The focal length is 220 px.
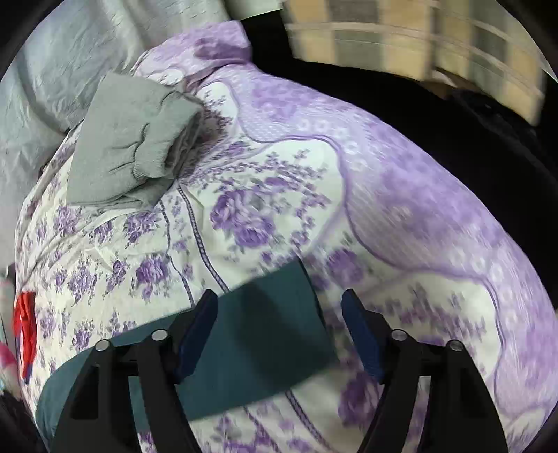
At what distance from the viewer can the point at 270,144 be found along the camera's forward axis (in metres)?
0.226

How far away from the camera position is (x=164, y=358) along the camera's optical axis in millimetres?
62

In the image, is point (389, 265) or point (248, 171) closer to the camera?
point (389, 265)

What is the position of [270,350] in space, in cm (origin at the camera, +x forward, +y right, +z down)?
(12.1, -0.6, 7.1)

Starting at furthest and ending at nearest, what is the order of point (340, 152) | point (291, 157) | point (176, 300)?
point (291, 157)
point (340, 152)
point (176, 300)

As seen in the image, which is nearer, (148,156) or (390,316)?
(390,316)

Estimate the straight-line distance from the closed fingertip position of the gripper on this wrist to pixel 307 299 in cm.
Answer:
1.6

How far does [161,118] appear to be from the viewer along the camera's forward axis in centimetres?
19.5

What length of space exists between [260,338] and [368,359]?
74mm

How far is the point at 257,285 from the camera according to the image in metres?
0.144

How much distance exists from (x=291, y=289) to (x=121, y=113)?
0.310 m

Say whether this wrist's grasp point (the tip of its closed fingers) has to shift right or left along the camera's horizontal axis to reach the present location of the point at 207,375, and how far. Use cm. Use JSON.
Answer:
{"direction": "left", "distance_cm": 5.1}

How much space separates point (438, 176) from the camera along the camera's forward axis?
148mm

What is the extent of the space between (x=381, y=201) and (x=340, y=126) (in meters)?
0.088

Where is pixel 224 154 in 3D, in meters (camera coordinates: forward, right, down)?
(0.241, -0.067, -0.100)

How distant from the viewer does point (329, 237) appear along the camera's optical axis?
16.2 cm

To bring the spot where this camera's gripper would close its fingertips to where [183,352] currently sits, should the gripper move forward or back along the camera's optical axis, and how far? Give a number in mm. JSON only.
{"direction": "back", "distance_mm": 63}

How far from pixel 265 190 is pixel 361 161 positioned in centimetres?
9.3

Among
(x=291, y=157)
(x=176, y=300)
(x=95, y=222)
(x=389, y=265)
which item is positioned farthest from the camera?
(x=95, y=222)

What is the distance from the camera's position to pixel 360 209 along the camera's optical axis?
0.535ft

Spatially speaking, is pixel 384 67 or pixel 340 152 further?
pixel 340 152

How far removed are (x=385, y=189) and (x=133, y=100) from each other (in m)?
0.322

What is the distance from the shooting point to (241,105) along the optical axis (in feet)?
0.802

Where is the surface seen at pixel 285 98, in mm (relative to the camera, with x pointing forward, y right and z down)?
(211, 6, -160)

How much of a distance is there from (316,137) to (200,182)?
13.4 cm

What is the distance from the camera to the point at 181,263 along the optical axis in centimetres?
17.7

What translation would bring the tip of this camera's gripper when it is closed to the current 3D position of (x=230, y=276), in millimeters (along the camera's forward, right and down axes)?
(33, -40, -5)
